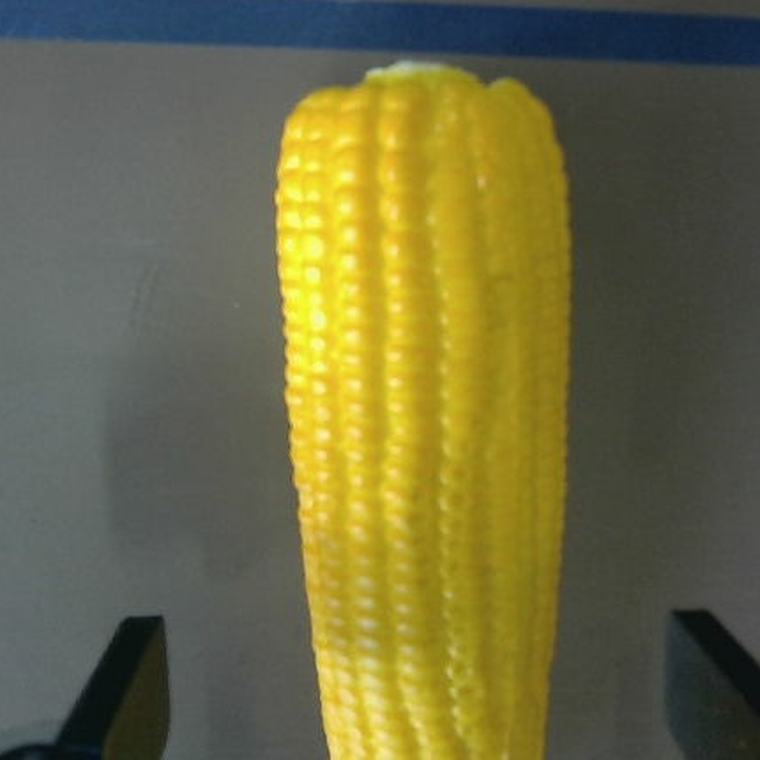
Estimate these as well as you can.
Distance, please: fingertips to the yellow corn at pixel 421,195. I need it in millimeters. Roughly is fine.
88
